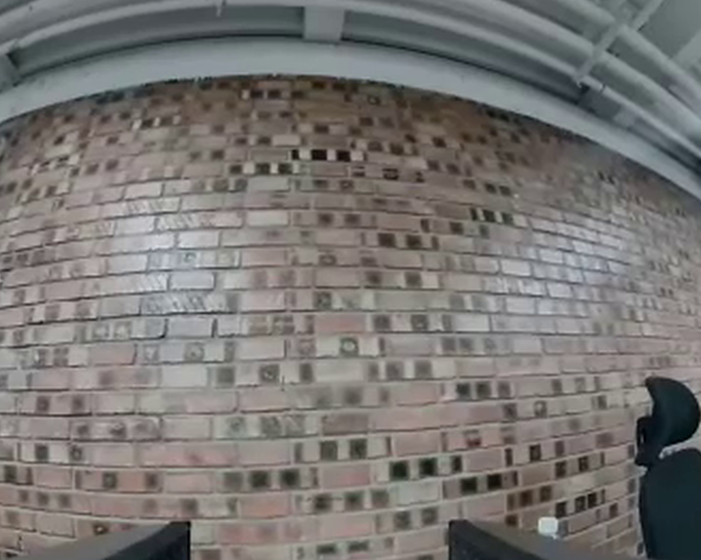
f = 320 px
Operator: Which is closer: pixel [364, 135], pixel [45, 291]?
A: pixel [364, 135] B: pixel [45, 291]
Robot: B
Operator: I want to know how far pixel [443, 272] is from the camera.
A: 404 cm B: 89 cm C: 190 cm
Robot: B
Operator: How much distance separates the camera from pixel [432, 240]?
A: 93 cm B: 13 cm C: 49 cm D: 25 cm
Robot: A
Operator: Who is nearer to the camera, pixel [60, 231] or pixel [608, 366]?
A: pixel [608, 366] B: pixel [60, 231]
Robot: B
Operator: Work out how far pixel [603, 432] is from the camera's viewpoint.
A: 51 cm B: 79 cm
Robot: B
